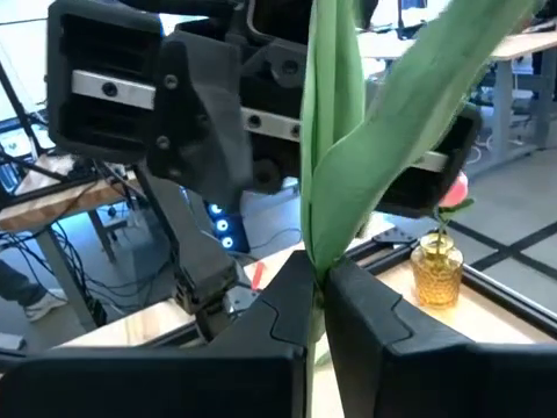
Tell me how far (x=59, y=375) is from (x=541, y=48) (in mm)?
2795

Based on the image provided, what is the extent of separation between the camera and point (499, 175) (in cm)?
264.2

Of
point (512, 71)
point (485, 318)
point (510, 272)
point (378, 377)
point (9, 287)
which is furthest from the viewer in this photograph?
point (512, 71)

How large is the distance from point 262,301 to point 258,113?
0.110 m

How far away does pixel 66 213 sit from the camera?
4.581 feet

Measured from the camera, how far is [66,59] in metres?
0.147

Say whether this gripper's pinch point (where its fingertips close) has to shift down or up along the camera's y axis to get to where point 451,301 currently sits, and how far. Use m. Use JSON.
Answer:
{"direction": "down", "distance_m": 0.119}

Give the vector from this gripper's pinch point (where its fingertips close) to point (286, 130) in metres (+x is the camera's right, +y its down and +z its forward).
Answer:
(-0.010, -0.052, 0.059)

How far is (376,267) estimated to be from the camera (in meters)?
0.648

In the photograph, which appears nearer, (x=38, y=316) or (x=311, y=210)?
(x=311, y=210)

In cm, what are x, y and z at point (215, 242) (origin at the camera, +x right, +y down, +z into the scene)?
(-8.7, 4.6, 52.5)

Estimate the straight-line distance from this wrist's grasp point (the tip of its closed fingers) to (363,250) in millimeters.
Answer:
599

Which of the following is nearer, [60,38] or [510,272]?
[60,38]

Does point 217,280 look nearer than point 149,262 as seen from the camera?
Yes

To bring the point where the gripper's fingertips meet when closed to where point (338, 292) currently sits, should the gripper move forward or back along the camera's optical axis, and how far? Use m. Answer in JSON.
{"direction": "back", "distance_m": 0.027}

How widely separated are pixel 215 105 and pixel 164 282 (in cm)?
214.5

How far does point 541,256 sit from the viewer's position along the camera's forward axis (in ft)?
5.926

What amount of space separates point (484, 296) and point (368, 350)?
0.580 meters

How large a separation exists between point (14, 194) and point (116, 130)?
160.0 cm

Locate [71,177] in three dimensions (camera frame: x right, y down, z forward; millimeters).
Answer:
(-818, -126, 1503)

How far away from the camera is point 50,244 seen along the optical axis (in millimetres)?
1409

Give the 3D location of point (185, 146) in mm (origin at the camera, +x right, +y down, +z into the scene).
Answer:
(-38, -25, 154)

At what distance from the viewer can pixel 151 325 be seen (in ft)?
2.111

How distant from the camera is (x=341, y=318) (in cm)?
8.1

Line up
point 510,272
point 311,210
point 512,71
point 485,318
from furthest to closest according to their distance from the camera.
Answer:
point 512,71 → point 510,272 → point 485,318 → point 311,210

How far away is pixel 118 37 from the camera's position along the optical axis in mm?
152

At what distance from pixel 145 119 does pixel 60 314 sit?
242.3 centimetres
